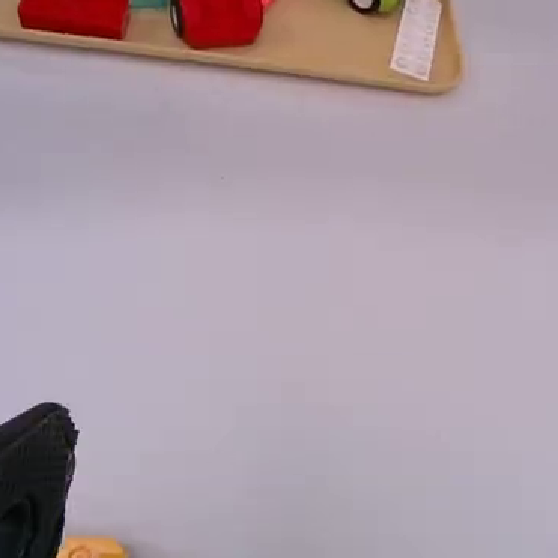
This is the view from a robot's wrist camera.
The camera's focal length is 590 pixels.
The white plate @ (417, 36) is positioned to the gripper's right.
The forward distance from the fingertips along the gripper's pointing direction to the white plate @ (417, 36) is 42 cm.
